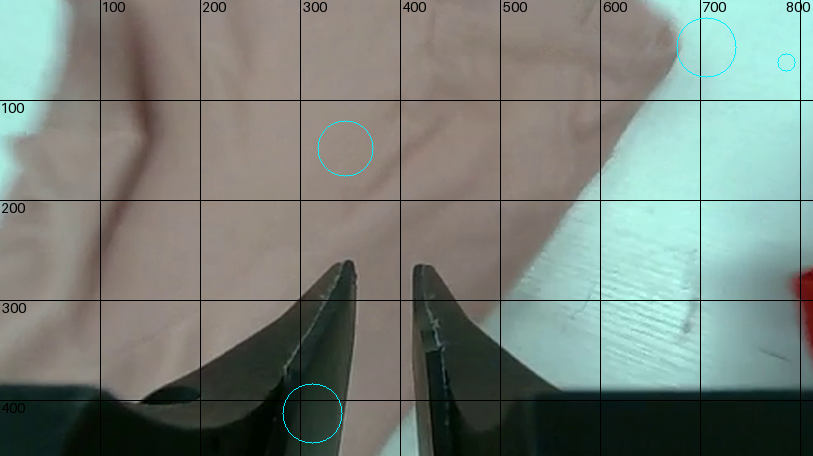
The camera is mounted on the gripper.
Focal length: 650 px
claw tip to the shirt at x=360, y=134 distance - 13.9 cm
